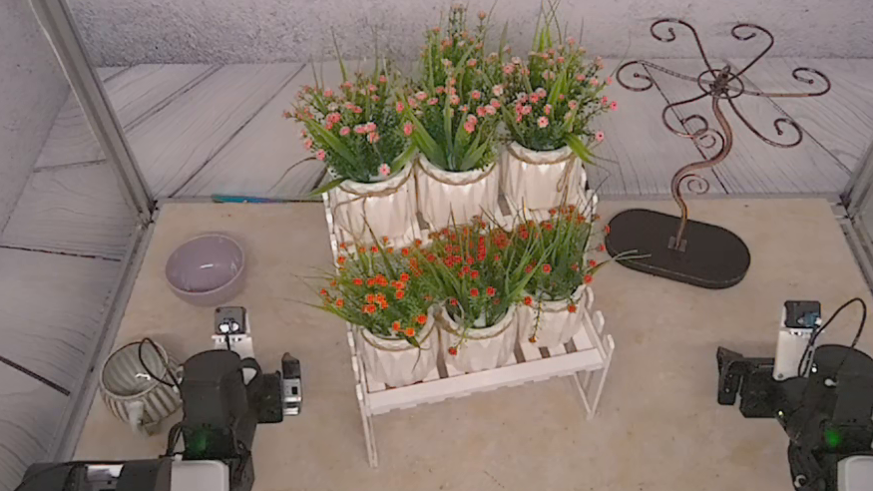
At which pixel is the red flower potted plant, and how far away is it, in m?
(553, 303), 0.832 m
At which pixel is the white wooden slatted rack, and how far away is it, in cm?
(581, 363), 88.0 cm
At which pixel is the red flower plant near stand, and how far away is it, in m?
(473, 273), 0.766 m
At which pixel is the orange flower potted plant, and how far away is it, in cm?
(385, 290), 75.8 cm
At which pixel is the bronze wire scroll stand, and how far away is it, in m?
(658, 245), 1.141 m
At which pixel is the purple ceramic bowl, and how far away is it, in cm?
(205, 270), 111.6 cm
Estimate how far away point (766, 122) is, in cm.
86.4
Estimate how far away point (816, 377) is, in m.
0.749
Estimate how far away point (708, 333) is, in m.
1.070
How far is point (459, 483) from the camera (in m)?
0.927
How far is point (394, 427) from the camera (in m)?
0.972
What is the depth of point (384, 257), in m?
0.803
